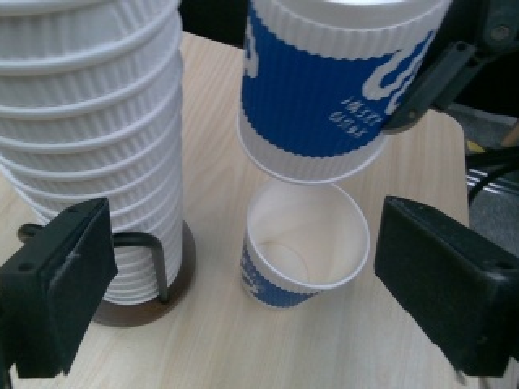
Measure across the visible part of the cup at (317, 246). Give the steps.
Physical size ≈ 7.7 cm
Endpoints: (244, 241), (367, 251)
Size in the image = sqrt((367 - 244)^2 + (251 - 241)^2) = 123 px
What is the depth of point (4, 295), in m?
0.07
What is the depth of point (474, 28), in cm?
12.9
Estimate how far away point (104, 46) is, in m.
0.09
